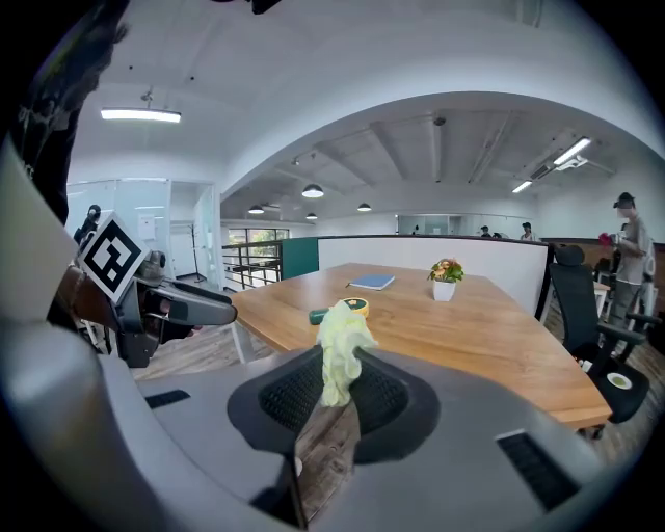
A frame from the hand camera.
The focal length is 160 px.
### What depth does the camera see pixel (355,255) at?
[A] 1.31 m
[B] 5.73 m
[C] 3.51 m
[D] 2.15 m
A

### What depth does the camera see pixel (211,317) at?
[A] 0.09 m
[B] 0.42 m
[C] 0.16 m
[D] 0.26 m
C

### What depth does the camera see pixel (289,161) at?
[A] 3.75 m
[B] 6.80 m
A

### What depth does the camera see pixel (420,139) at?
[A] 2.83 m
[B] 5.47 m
A

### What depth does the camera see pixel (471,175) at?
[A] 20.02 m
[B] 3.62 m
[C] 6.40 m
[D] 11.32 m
B

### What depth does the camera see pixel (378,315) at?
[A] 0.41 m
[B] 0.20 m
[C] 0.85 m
A

